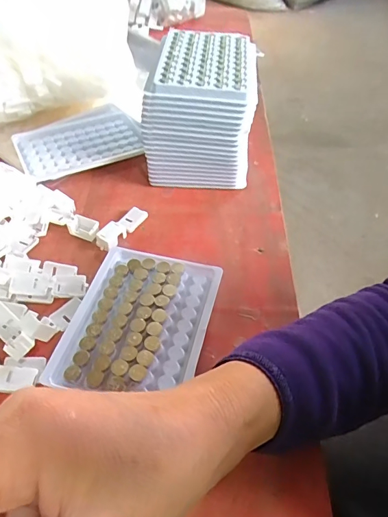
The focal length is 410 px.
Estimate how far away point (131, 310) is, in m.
0.302
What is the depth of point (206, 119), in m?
0.368
